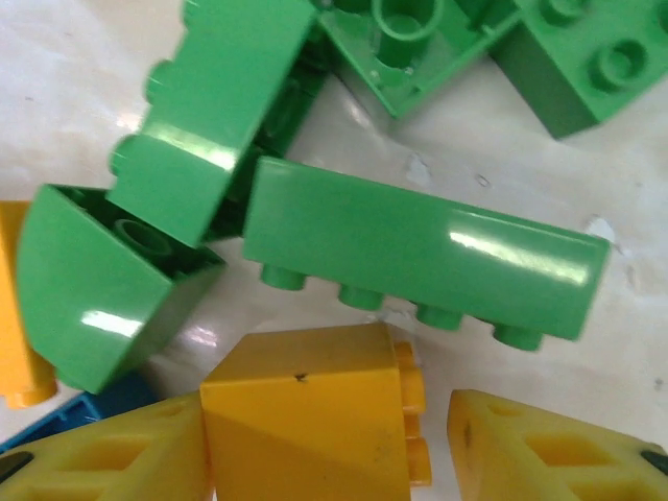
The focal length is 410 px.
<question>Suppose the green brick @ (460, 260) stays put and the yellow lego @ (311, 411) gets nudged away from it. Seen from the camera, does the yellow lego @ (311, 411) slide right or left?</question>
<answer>left</answer>
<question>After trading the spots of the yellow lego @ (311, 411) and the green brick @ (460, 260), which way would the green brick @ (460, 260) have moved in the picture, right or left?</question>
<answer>left</answer>
